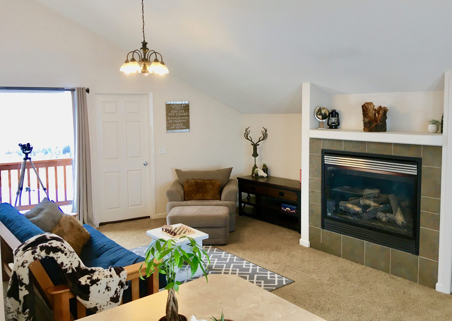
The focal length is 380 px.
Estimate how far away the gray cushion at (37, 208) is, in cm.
350.2
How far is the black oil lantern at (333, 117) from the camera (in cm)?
443.8
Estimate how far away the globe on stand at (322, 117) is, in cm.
441.8
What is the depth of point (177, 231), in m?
3.986
